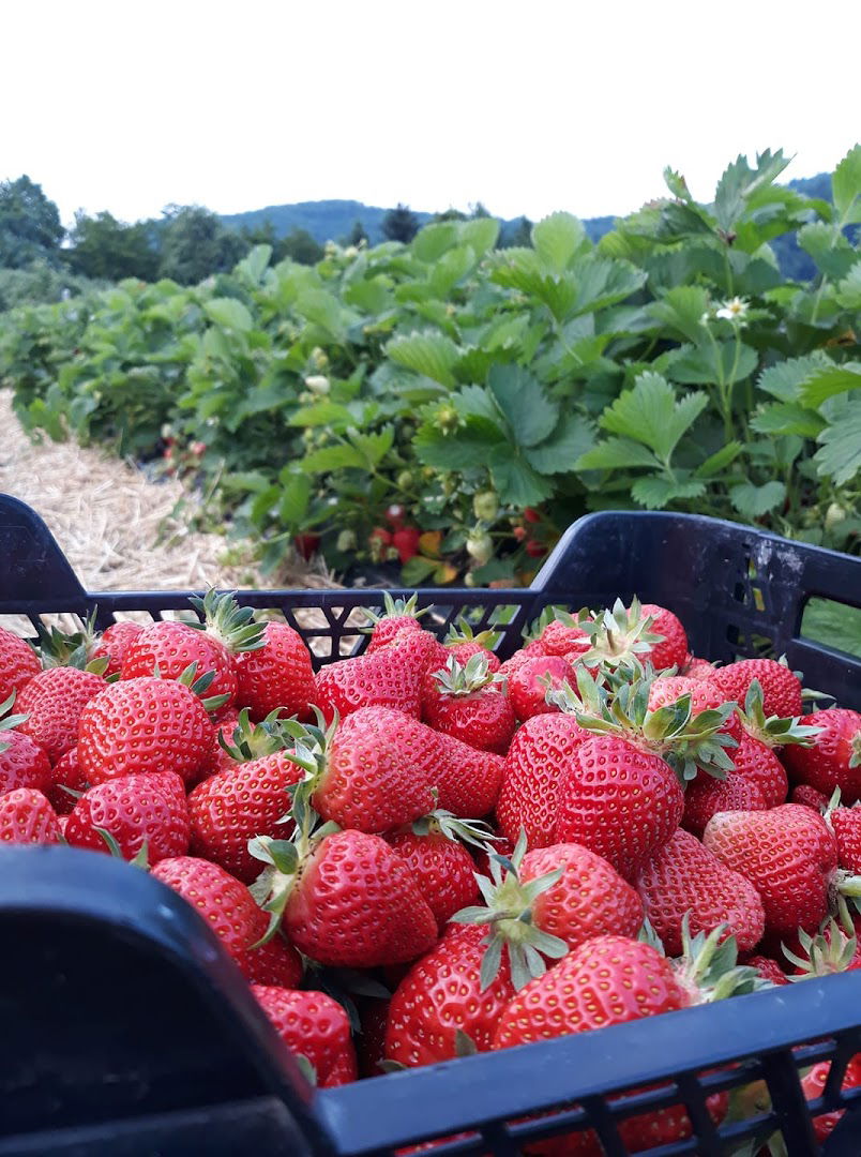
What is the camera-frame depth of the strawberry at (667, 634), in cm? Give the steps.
Edges: (651, 604), (660, 671)
Real size parallel to the image plane ≈ 2.7 cm
Size in pixels = sqrt((660 - 651)^2 + (671 - 604)^2) = 68 px
Focal length ≈ 990 px
Distance from the camera = focal length * real size / size in pixels = 990 * 2.7 / 68 = 39.3 cm
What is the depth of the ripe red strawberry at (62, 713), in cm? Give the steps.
Edges: (97, 675), (51, 763)
Real size parallel to the image plane ≈ 3.2 cm
Size in pixels = sqrt((97 - 51)^2 + (763 - 675)^2) = 99 px
Distance from the camera = focal length * real size / size in pixels = 990 * 3.2 / 99 = 32.0 cm
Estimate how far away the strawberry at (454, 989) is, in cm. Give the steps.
Edges: (457, 928), (456, 1057)
Real size parallel to the image plane ≈ 2.8 cm
Size in pixels = sqrt((457 - 456)^2 + (1057 - 928)^2) = 129 px
Distance from the camera = focal length * real size / size in pixels = 990 * 2.8 / 129 = 21.5 cm
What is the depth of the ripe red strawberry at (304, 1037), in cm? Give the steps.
Edges: (278, 987), (341, 1085)
Real size parallel to the image plane ≈ 2.3 cm
Size in pixels = sqrt((341 - 278)^2 + (1085 - 987)^2) = 117 px
Distance from the camera = focal length * real size / size in pixels = 990 * 2.3 / 117 = 19.5 cm
